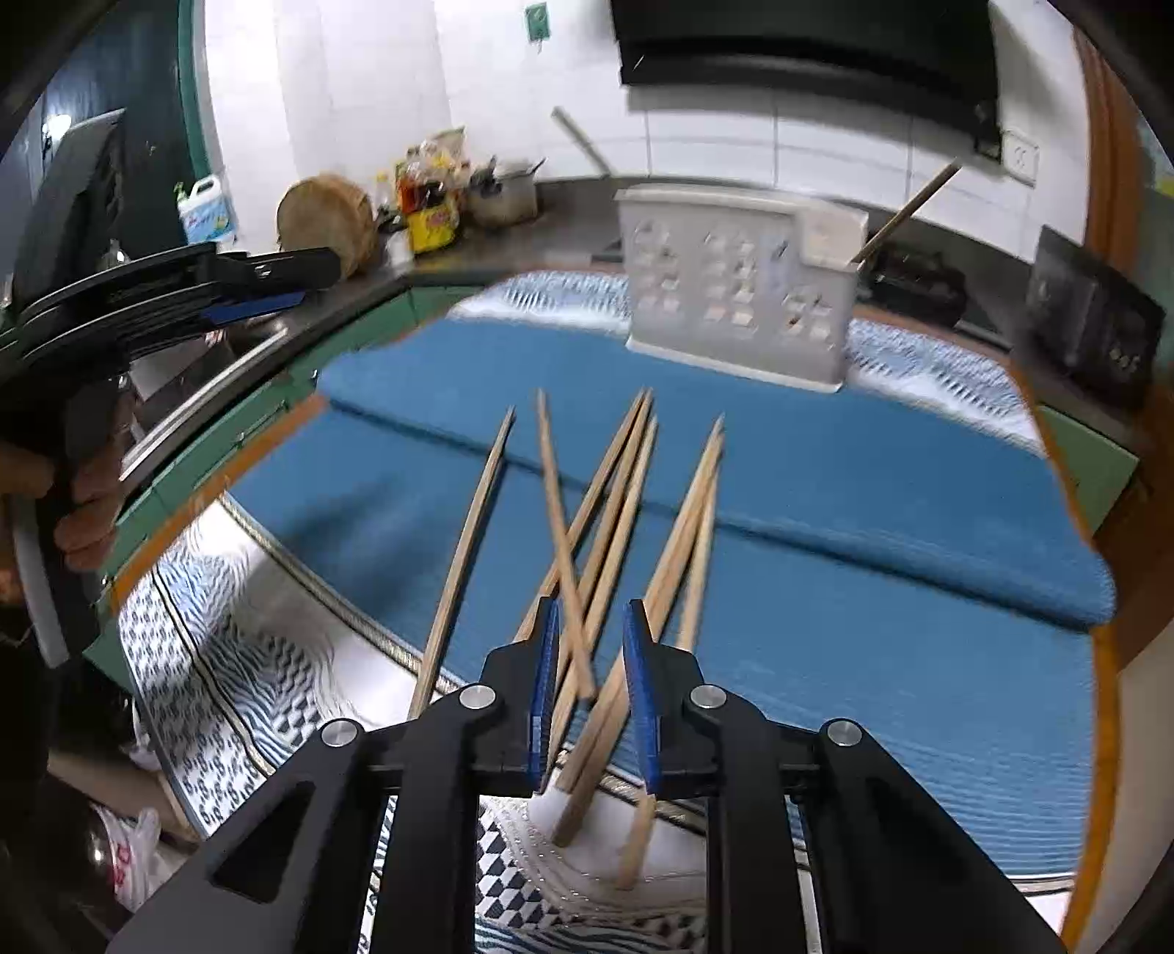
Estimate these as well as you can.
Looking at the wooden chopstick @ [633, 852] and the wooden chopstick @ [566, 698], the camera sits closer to the wooden chopstick @ [633, 852].
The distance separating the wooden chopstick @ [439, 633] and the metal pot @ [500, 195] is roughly 114 centimetres.
